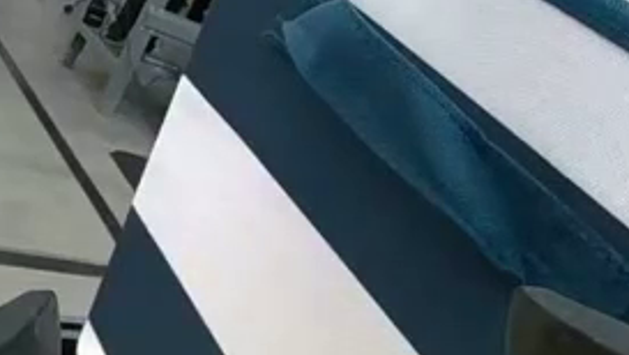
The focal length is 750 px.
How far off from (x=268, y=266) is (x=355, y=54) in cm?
8.1

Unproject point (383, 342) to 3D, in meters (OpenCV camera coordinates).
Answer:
(0.020, 0.049, 0.225)

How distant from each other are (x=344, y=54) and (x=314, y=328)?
0.292 ft

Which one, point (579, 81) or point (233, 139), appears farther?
point (233, 139)

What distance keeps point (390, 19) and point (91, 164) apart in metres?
2.607

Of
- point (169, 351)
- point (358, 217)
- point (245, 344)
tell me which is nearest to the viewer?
point (358, 217)

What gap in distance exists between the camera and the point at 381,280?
0.750 ft

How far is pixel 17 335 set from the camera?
0.084 meters

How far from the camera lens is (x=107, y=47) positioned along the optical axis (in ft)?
10.935

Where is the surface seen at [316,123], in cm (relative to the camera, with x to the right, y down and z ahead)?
(0.0, -1.8, 25.4)

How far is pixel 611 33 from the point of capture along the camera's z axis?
185 millimetres

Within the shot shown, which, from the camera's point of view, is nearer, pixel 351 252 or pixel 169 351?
pixel 351 252

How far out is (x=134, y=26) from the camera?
3.168 m

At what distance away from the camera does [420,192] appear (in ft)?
0.700

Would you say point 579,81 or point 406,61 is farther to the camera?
point 406,61

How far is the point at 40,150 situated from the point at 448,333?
103.53 inches

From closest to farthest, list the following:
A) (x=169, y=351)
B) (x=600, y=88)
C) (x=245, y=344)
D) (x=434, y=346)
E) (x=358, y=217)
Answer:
(x=600, y=88) < (x=434, y=346) < (x=358, y=217) < (x=245, y=344) < (x=169, y=351)

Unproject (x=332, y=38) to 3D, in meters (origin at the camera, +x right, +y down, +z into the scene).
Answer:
(0.005, -0.045, 0.243)

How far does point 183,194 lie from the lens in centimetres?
30.4

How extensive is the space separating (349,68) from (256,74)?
5.0 cm

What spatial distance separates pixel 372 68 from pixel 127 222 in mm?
152

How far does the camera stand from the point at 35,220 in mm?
2194

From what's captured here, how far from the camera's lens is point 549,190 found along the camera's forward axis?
19.2 centimetres
